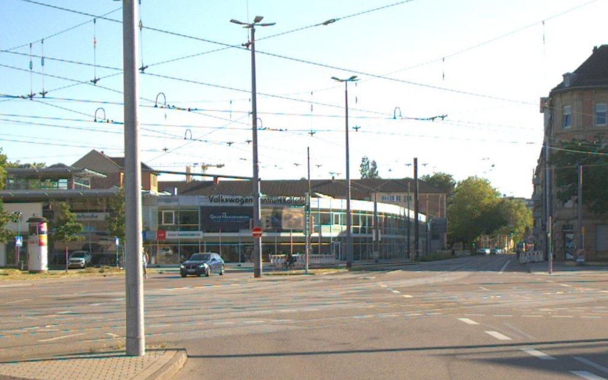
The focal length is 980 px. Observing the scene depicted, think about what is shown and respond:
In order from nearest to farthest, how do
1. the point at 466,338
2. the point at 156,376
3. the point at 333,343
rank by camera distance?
the point at 156,376, the point at 333,343, the point at 466,338

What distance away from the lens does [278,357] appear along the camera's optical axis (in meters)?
14.7

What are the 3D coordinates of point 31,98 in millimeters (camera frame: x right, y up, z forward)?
(-7051, 2252, 25500)

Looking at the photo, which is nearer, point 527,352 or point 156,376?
point 156,376

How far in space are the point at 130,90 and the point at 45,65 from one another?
12.9 meters

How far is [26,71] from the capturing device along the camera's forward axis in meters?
21.7

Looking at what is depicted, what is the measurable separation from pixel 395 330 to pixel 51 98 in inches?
462

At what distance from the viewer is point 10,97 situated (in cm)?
2521

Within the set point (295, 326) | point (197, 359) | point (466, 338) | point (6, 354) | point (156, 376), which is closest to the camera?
point (156, 376)

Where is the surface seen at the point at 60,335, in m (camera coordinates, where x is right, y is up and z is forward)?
(-4.55, -2.59, 18.21)

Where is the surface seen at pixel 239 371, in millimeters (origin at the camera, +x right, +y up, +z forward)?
(-845, -2284, 12764)

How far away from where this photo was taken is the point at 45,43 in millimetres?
25822

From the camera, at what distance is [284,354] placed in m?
15.0

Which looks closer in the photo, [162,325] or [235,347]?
[235,347]

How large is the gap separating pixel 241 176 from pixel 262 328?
120 feet

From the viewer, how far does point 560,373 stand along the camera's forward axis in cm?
1336

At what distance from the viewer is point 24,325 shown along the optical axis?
68.0 ft

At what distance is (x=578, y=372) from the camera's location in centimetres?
1331

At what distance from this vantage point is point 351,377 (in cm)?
1236

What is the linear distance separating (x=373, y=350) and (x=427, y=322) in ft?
17.2

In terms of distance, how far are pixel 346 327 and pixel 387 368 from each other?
21.0 ft

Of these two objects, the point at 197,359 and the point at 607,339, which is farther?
the point at 607,339

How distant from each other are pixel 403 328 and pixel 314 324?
1.99m
